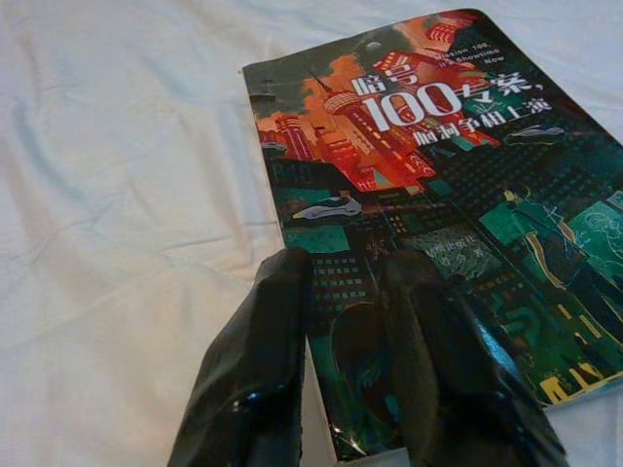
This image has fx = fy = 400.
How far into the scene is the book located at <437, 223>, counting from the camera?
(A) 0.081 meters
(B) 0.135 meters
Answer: (B) 0.135 meters
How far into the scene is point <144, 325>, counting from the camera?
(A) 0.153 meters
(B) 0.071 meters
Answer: (A) 0.153 meters
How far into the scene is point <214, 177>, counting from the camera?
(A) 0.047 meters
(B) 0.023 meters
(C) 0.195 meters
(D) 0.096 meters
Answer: (C) 0.195 meters
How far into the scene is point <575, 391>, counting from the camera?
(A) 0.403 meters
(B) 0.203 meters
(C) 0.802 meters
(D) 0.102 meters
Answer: (D) 0.102 meters
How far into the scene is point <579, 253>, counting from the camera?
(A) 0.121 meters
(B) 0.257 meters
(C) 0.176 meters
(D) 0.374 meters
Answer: (A) 0.121 meters
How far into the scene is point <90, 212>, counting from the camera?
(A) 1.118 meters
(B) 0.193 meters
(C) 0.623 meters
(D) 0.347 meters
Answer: (B) 0.193 meters
